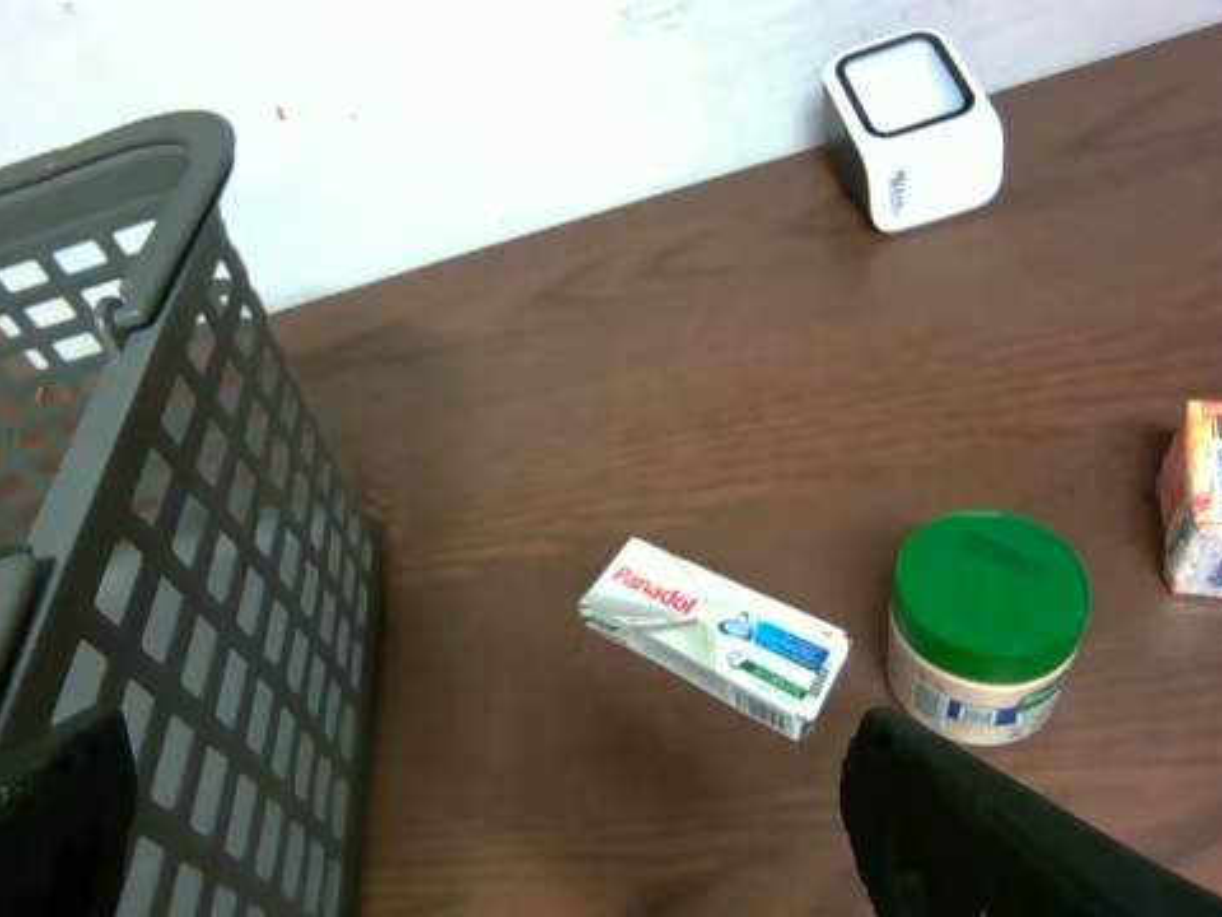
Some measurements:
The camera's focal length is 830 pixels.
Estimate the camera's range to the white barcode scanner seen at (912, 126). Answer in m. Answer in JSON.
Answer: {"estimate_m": 0.548}
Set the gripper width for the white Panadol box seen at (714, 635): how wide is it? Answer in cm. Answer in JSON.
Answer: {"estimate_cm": 5.4}
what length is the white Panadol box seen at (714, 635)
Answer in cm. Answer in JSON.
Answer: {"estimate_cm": 12.3}
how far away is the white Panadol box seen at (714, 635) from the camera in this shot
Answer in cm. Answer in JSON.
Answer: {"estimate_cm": 39.1}
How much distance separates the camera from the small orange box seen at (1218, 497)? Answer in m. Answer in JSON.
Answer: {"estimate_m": 0.338}
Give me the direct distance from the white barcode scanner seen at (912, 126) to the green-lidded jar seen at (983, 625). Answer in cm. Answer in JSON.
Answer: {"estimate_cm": 38.9}
